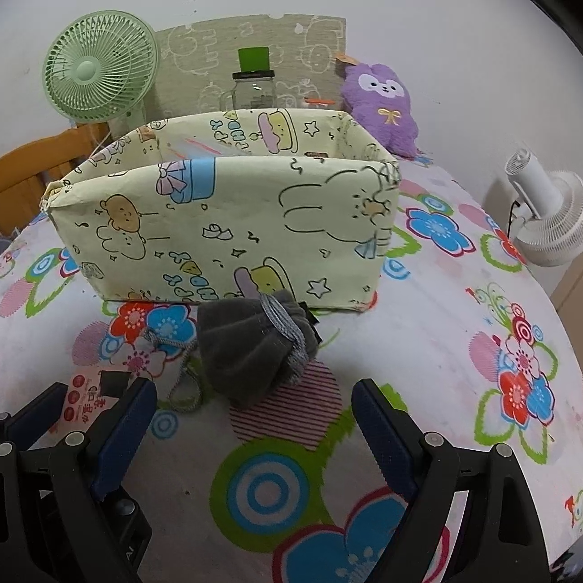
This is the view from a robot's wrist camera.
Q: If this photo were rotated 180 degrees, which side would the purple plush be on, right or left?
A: Left
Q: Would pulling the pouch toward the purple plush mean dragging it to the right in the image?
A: Yes
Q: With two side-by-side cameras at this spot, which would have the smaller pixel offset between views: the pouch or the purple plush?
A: The purple plush
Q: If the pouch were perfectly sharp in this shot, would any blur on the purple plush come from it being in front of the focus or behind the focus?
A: Behind the focus
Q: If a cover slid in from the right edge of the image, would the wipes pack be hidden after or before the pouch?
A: After
